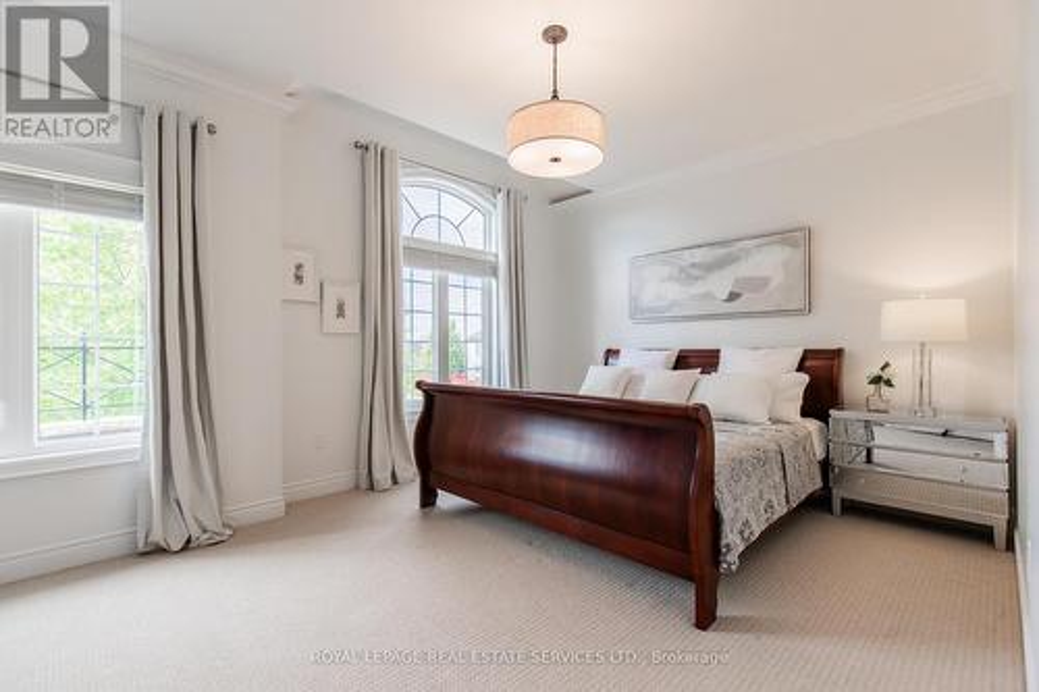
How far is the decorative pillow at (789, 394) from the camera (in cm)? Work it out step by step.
Opposite edges: (793, 371), (785, 422)
Real size ≈ 34.6 cm
Size in the image = sqrt((793 - 785)^2 + (422 - 371)^2) = 52 px
Focal length ≈ 490 px
Depth = focal length * real size / size in the image = 490 * 34.6 / 52 = 326.0 cm
